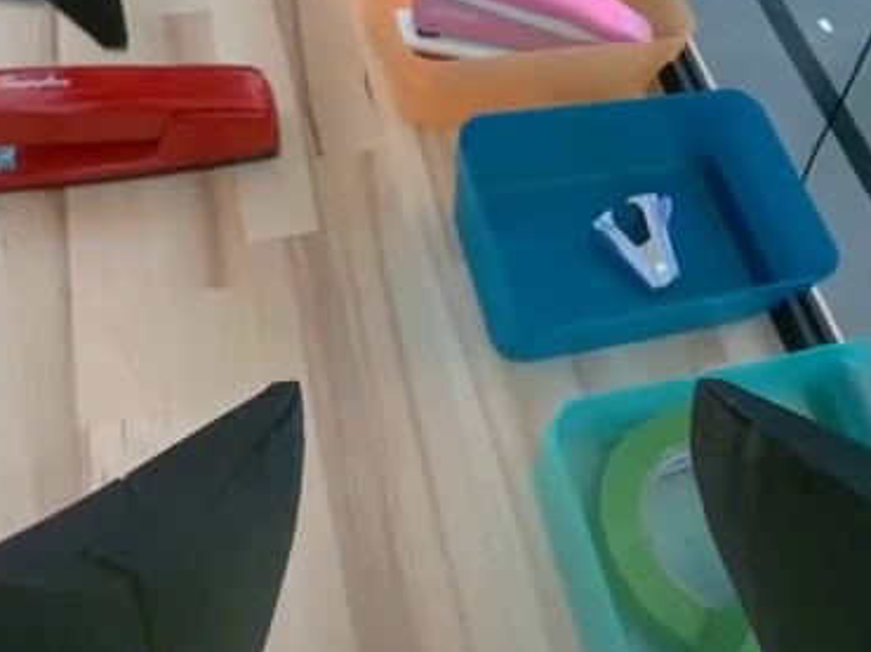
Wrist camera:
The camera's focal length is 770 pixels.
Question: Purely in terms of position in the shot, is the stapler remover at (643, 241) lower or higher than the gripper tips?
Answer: higher

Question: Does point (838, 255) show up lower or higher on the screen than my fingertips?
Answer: higher

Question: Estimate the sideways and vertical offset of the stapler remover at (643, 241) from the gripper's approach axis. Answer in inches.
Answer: 4.5 to the right; 3.2 down

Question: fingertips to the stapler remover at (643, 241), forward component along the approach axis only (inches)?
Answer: 13.4

